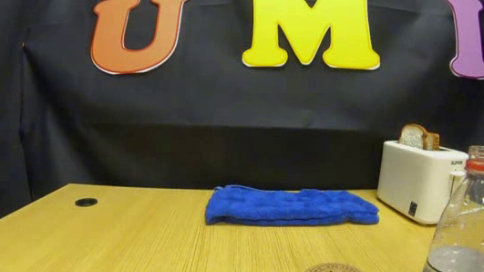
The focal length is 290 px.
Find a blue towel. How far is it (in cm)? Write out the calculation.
Pixel: (241, 205)
Edges: (207, 204), (377, 208)
Apparent size = √((377 − 207)² + (208 − 204)²) = 170 px
Real size ≈ 33.0 cm
Depth = focal length × real size ÷ apparent size = 290 × 33.0 ÷ 170 = 56.3 cm
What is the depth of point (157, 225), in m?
0.484
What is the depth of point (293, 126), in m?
0.650
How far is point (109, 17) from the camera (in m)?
0.681
